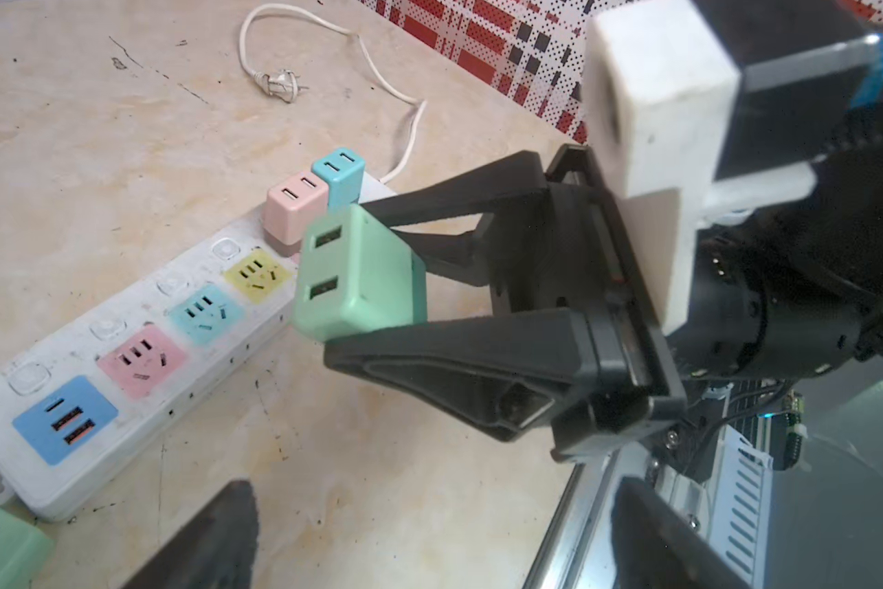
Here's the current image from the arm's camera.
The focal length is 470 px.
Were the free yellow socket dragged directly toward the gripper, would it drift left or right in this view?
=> right
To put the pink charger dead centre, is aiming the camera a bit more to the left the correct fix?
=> yes
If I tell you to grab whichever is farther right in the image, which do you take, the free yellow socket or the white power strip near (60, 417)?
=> the free yellow socket
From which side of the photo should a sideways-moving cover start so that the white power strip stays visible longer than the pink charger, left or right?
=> right
